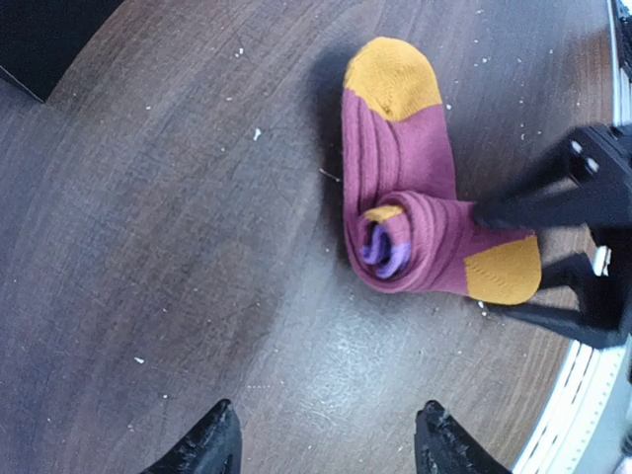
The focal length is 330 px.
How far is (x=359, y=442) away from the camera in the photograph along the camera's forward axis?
0.544 ft

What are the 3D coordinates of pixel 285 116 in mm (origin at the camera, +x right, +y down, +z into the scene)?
(-19, -64, 154)

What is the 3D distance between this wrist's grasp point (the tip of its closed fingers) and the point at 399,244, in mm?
71

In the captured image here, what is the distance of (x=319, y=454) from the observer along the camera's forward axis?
15.9 centimetres

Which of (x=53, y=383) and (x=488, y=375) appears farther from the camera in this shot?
(x=488, y=375)

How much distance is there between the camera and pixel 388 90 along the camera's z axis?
0.513 feet

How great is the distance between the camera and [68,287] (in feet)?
0.409

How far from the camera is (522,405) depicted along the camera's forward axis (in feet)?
0.670

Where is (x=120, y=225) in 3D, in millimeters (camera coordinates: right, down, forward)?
(-93, -10, 133)

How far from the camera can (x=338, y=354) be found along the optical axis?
0.162 meters

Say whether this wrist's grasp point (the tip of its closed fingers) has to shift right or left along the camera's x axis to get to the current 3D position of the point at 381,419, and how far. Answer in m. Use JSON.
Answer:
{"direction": "right", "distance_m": 0.031}

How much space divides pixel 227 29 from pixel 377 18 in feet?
0.298

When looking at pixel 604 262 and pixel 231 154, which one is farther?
pixel 604 262

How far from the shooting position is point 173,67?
138mm

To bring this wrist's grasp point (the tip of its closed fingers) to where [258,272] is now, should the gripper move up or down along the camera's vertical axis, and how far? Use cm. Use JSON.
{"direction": "up", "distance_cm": 4.2}

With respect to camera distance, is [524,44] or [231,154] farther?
[524,44]

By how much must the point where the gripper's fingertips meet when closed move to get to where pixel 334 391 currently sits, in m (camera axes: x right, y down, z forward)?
(0.004, 0.022, 0.068)

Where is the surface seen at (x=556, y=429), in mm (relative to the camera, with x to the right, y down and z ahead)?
(211, 165, 220)

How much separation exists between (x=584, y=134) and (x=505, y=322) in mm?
128

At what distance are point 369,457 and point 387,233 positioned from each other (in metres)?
0.134

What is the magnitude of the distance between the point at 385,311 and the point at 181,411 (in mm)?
116

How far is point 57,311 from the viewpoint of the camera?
122mm

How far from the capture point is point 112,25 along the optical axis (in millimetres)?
126

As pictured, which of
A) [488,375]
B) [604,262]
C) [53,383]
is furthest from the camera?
[604,262]

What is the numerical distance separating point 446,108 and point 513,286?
0.111 meters

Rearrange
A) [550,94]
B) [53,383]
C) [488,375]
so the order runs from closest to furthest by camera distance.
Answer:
[53,383] → [488,375] → [550,94]

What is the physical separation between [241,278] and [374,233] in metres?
0.063
